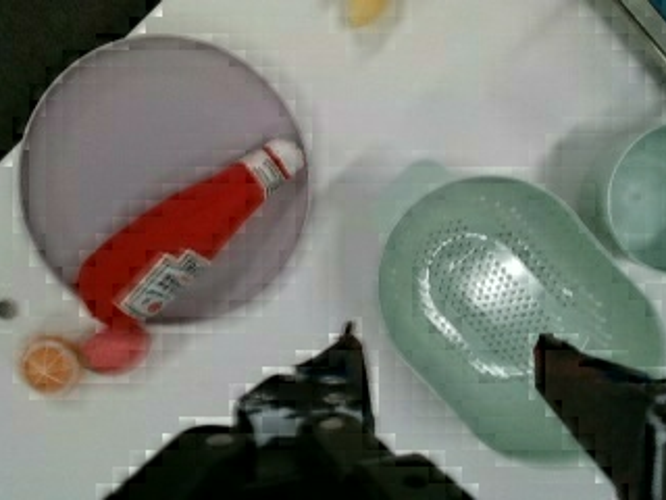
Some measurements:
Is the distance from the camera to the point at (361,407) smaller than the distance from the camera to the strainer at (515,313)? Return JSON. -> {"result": true}
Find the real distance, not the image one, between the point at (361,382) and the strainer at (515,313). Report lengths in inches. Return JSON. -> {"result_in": 17.6}
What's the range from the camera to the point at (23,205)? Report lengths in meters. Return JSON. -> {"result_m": 0.539}
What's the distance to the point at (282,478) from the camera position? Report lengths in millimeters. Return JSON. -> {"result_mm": 104}
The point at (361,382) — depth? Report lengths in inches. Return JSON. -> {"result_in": 5.1}
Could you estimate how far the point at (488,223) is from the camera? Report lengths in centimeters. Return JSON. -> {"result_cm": 53.9}
